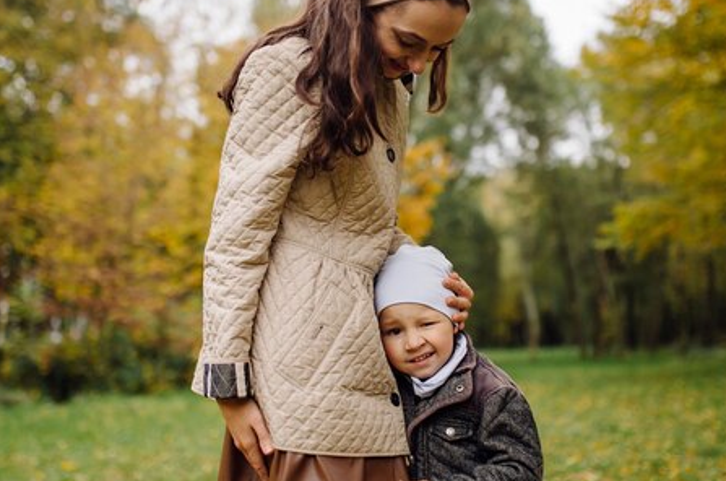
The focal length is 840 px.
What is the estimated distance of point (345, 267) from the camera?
2116 millimetres

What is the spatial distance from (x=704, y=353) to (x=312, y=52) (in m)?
28.9

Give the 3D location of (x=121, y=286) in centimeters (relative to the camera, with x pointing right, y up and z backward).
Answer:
(-476, -91, -1660)

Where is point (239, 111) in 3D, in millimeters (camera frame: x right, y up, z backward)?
(-308, 323, -2104)

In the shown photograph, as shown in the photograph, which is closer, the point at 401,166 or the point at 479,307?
the point at 401,166

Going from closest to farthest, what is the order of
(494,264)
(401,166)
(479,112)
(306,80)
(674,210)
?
(306,80) < (401,166) < (674,210) < (479,112) < (494,264)

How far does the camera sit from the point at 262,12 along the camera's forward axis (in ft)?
61.3

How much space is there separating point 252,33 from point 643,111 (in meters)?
7.93

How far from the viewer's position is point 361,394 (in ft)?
6.76

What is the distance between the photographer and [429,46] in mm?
2111

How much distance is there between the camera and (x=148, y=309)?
17120mm

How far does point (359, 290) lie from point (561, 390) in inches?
602

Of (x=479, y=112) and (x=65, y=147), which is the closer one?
(x=65, y=147)

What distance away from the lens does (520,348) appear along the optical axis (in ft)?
145

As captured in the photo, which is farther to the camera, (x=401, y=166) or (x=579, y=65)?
(x=579, y=65)

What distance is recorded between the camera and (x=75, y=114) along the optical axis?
17.5m

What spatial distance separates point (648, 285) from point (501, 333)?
1104 centimetres

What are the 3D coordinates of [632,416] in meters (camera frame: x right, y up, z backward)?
(3.70, -2.42, -11.59)

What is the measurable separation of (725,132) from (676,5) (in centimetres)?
325

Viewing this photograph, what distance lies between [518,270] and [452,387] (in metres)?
35.3

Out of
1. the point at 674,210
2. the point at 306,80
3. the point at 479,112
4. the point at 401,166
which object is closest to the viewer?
the point at 306,80

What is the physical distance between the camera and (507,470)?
2.17m

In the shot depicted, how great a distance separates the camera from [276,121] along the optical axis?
2.05 meters
